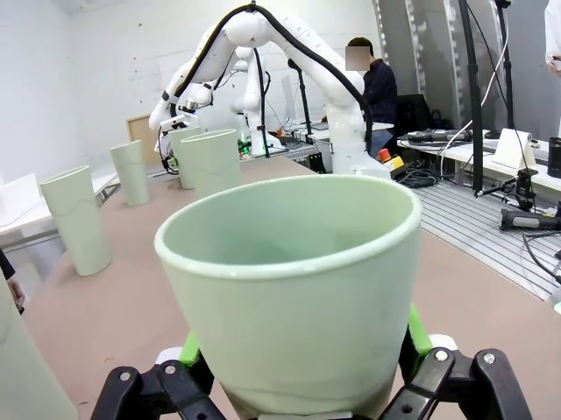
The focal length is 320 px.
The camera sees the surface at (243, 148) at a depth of 248 cm.
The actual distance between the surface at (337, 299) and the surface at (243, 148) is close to 250 cm.
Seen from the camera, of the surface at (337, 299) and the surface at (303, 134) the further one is the surface at (303, 134).
